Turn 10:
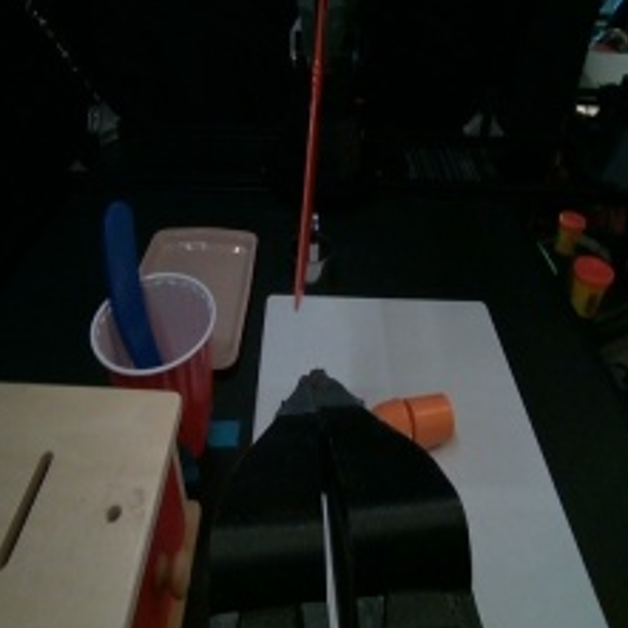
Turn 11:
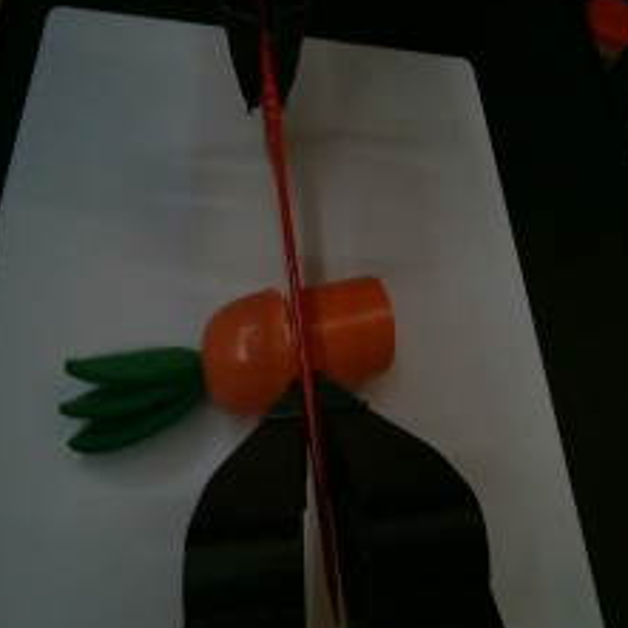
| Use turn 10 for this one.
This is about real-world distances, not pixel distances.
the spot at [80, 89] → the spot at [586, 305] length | 902mm. |
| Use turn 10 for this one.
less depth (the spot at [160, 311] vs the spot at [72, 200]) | The spot at [160, 311]. |
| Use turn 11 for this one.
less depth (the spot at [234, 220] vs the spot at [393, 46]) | The spot at [234, 220]. |
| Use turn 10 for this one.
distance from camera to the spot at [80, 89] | 736mm. |
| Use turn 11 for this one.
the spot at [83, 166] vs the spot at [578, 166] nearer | The spot at [83, 166]. |
